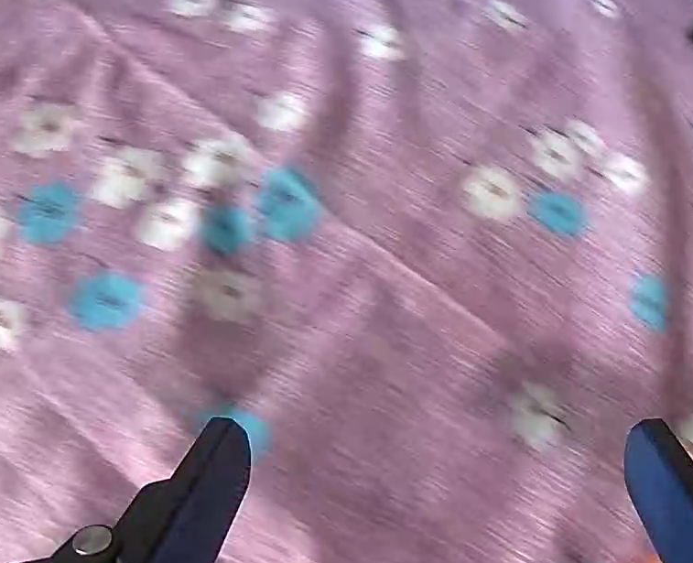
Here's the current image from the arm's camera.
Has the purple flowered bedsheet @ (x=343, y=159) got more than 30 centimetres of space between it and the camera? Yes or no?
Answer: no
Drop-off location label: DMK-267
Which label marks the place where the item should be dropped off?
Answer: The drop-off location label is DMK-267.
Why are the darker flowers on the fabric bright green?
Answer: They aren't green; those flowers are blue.
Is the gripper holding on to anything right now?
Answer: No, there's nothing between its open fingers.
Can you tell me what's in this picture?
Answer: It shows a wrinkled pinkish-purple fabric printed with white and blue flowers, with two dark gripper fingers at the bottom edge.
